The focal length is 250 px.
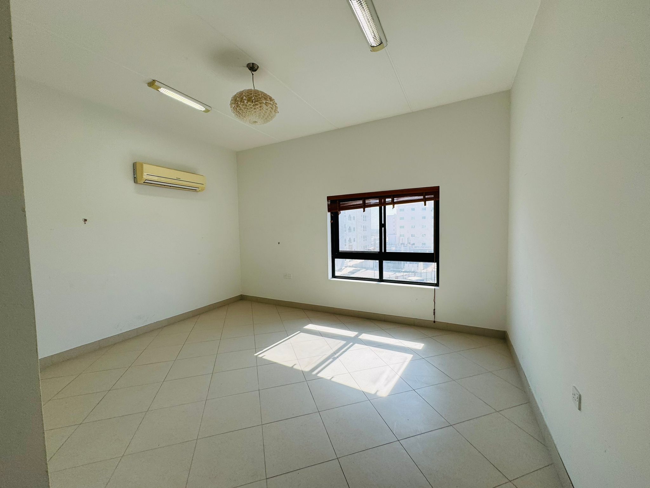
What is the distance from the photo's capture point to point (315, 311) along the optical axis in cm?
452

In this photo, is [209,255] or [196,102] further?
[209,255]

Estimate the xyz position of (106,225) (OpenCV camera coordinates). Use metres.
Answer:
(-2.90, -0.25, 3.27)

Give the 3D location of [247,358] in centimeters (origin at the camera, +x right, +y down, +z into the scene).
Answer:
(-90, 133, 286)

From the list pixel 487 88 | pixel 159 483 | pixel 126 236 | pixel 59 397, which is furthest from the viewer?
pixel 126 236

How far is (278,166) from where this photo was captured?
15.5ft

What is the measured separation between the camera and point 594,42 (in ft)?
3.62

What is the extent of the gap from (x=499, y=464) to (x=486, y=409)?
1.69 feet

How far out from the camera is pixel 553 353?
1569 millimetres

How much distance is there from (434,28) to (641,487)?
9.55ft

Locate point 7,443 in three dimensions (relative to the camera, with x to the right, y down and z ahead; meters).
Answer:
(-0.81, 0.51, 0.63)

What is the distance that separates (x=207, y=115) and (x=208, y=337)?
10.4 feet

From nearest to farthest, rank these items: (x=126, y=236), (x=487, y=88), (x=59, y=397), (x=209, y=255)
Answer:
(x=59, y=397)
(x=487, y=88)
(x=126, y=236)
(x=209, y=255)

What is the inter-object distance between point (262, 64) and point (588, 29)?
7.93ft

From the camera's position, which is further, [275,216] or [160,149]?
[275,216]

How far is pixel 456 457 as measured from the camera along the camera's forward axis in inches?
61.4

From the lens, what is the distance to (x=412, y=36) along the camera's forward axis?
215 centimetres

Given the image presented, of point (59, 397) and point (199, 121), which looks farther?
point (199, 121)

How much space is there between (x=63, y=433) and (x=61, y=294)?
1.76 m

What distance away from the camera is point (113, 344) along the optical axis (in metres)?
3.31

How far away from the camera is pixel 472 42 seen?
2.22 metres

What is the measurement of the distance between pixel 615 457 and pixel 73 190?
4.84 m

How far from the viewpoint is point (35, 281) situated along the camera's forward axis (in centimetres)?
273
